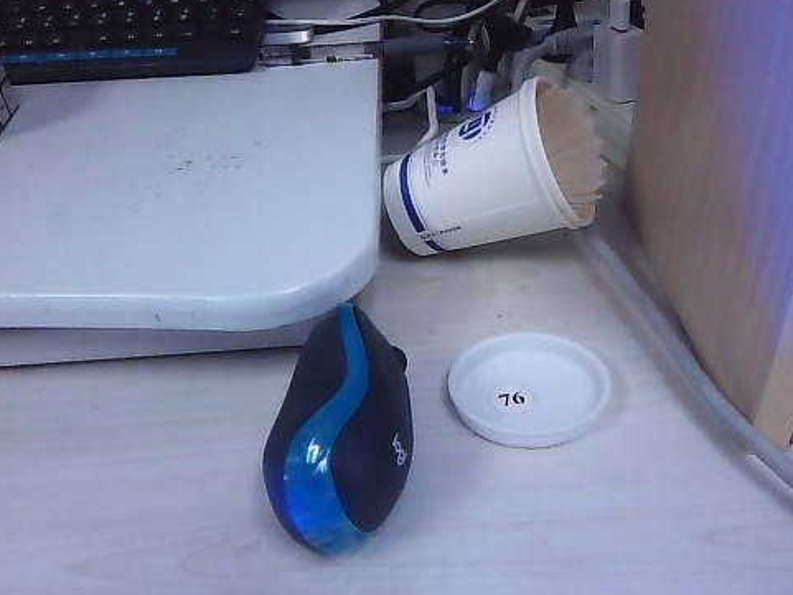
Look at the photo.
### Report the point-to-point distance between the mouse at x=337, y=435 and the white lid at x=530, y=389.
roughly 109 mm

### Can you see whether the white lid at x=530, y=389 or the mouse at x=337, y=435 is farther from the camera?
The white lid.

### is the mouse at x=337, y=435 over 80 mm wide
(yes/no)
no

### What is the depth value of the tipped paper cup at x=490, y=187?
Around 359 mm.

